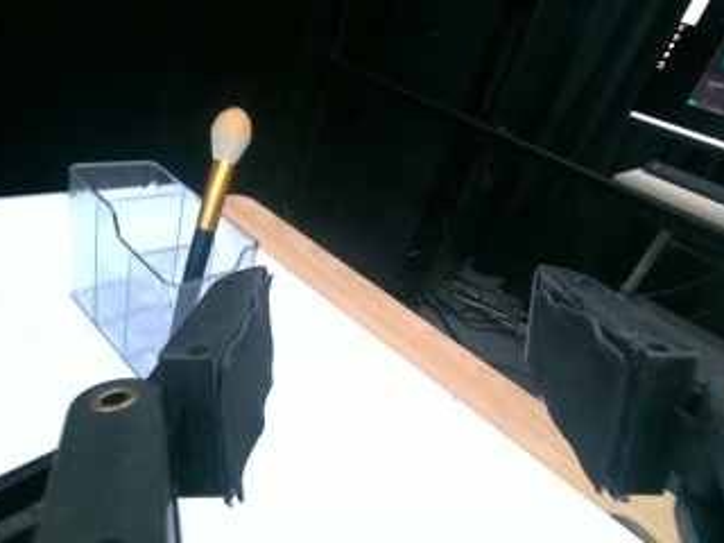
Could you tell me how far apart the spot at pixel (555,132) and the spot at pixel (575,501) really are in m? -> 1.83
The spot at pixel (555,132) — depth in m? -> 1.91
Need depth of the spot at pixel (512,53) from the camera. (in m) -> 1.36
Guess how far the spot at pixel (286,292) is from the lens. (in m) -> 0.45
How far away does the spot at pixel (575,501) sit from the point where this was shot in m? -> 0.33
Which one is less deep in the scene, the spot at pixel (442,195) or the spot at pixel (412,473)? -> spot at pixel (412,473)
Give me the depth of the spot at pixel (501,365). (in m) -> 1.73
